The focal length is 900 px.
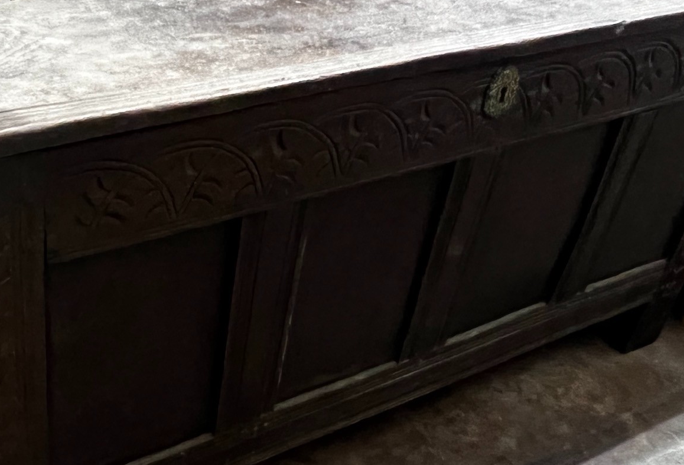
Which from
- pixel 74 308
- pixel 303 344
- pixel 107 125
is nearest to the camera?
pixel 107 125

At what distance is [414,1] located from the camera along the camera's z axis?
1276 mm

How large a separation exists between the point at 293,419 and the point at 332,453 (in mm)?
226

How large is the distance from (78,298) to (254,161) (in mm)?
266

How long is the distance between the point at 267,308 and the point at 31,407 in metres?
0.35

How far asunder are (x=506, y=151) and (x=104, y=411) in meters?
0.71

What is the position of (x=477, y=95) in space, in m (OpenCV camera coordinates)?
(0.19, -0.19, 1.25)

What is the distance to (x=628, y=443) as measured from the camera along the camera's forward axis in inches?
69.5

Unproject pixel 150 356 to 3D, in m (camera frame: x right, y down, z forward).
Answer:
(-0.26, 0.17, 1.18)

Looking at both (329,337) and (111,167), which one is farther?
(329,337)

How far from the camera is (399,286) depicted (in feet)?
4.72

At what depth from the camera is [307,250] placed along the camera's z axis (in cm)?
125

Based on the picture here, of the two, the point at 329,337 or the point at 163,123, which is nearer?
the point at 163,123

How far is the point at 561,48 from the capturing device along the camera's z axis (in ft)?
4.16

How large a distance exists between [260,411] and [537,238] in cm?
58

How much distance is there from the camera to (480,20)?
1.25 meters

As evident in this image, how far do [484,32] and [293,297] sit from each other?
0.45 meters

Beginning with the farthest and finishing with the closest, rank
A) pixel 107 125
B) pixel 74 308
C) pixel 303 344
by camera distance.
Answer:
pixel 303 344, pixel 74 308, pixel 107 125

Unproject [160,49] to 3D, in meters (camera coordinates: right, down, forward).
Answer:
(-0.21, -0.21, 1.04)

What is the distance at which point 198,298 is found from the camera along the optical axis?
1.18 meters

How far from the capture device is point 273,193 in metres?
1.12

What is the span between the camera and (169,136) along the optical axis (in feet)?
3.21
